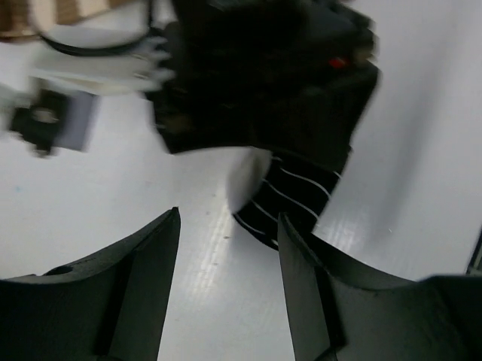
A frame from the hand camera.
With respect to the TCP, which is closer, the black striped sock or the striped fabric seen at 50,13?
The black striped sock

